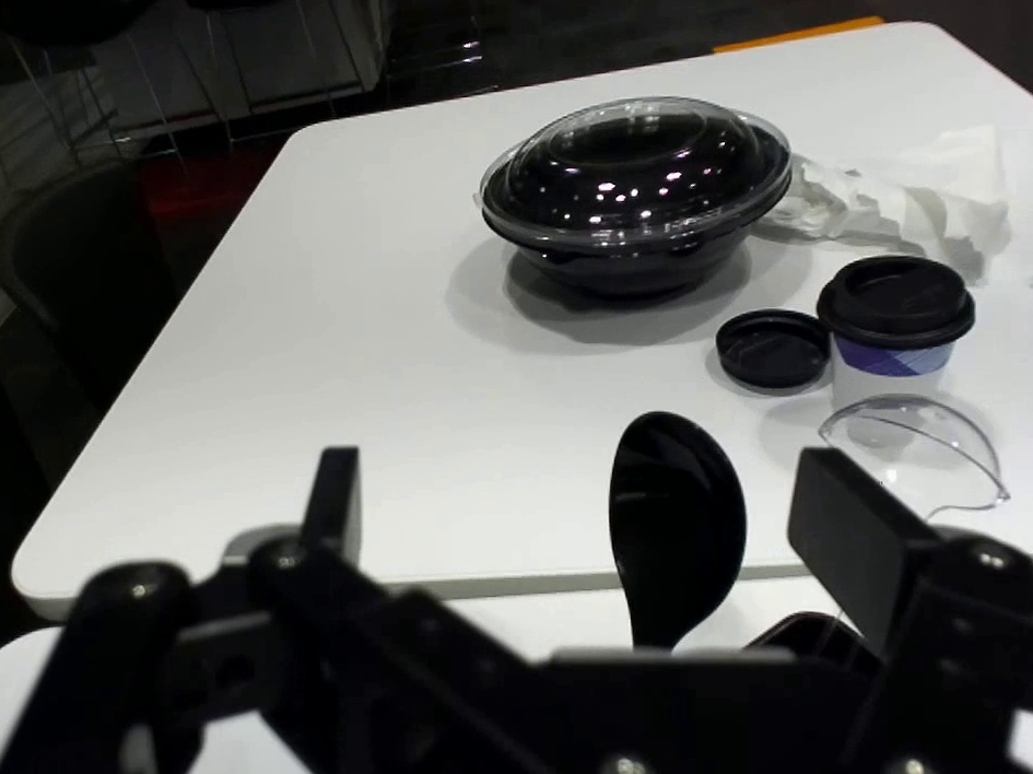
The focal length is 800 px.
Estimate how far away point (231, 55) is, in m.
3.122
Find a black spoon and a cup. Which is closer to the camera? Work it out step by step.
Black spoon: pixel (676, 490), depth ≈ 26.7 cm
Cup: pixel (894, 307), depth ≈ 45.3 cm
Comparison: 26.7 < 45.3
Answer: black spoon
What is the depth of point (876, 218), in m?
0.663
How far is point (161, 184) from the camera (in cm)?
323.0
